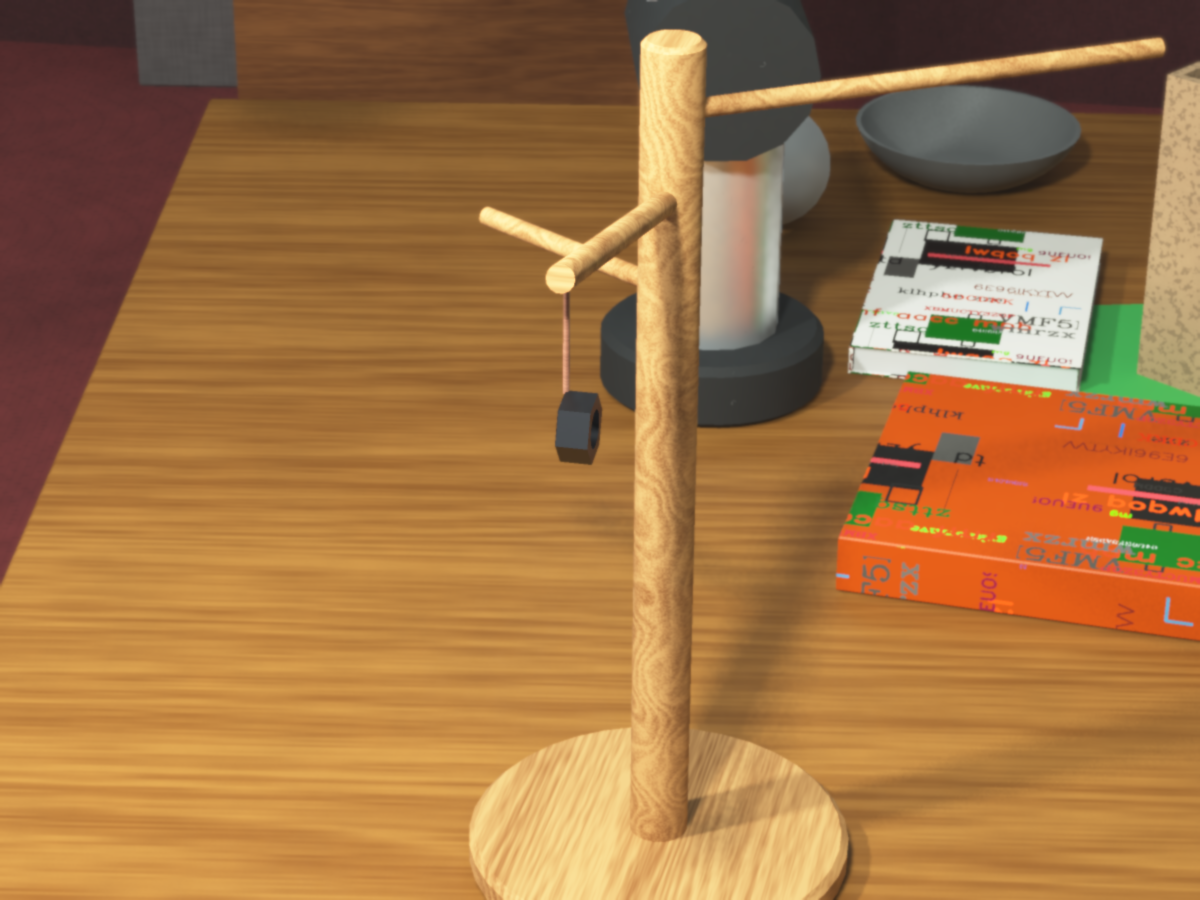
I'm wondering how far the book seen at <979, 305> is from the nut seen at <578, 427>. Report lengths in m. Roughly 0.75 meters in a straight line.
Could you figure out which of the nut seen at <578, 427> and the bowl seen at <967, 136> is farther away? The bowl is deeper.
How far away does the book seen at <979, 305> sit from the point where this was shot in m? Approximately 1.58 meters.
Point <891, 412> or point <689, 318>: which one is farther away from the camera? It's point <891, 412>.
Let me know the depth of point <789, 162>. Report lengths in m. Estimated at 1.68 meters.
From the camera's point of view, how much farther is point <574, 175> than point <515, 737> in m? by 0.58 meters
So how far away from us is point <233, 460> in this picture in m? It's roughly 1.45 meters from the lens.
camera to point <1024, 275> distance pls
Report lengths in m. I'd say 1.62 meters.
